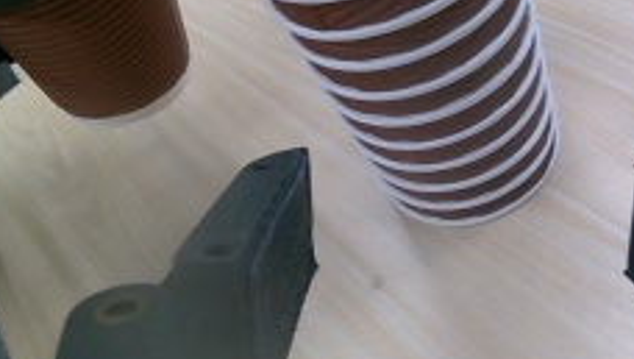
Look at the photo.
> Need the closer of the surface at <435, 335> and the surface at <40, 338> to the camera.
the surface at <435, 335>
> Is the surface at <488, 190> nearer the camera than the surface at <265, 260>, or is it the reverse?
the surface at <265, 260>
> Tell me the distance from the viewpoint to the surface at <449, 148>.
21.9 cm
